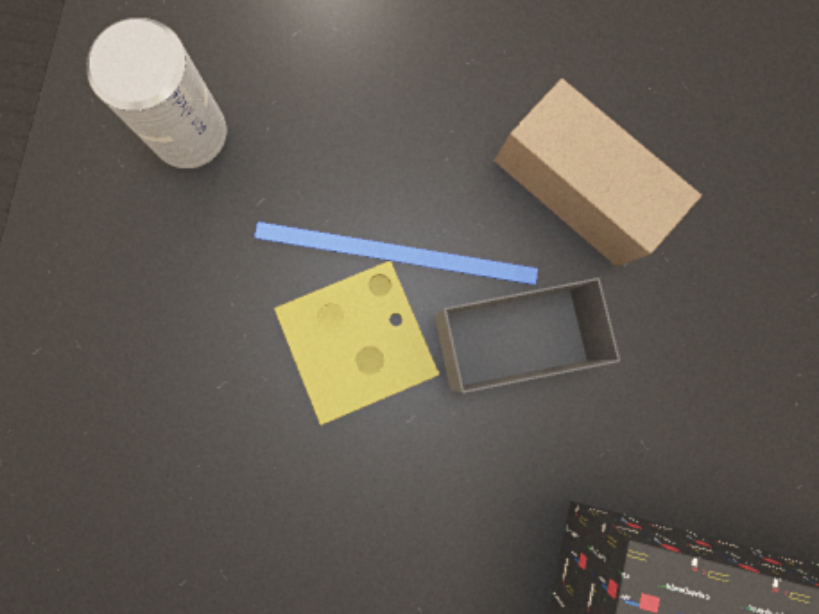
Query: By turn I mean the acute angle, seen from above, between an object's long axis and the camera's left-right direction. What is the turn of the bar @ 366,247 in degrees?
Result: 9
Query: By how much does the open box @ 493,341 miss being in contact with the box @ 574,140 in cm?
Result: 4.0
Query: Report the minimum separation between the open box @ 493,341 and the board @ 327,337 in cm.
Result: 0.8
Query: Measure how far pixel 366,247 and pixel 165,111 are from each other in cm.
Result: 18.6
